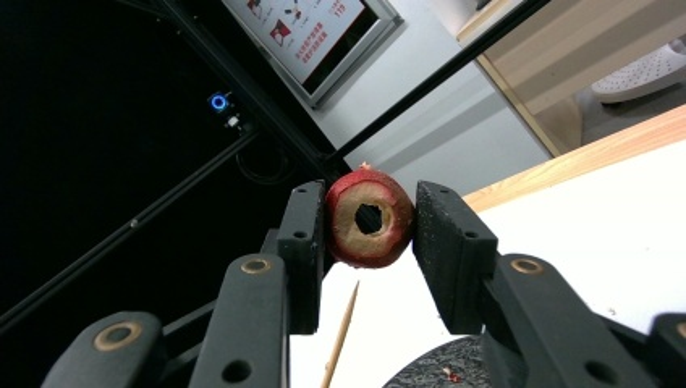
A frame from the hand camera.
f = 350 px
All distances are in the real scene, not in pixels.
As the crow flies, the spot at (471, 133) to the spot at (641, 92) is 725 mm.
Between the spot at (115, 212) and the spot at (521, 222), the one lying at greater depth is the spot at (115, 212).
The straight-line distance between the spot at (521, 222) and the spot at (266, 295) is 344 mm.
In the real scene, the spot at (313, 92) and the spot at (476, 367) are separated by 1664 mm, point to point.
Of the spot at (313, 92) and the spot at (476, 367), the one farther from the camera is the spot at (313, 92).
Weighing the spot at (266, 295) against the spot at (471, 133) for camera distance, the nearer is the spot at (266, 295).
As far as I can tell, the spot at (641, 92) is 1469 mm from the camera.
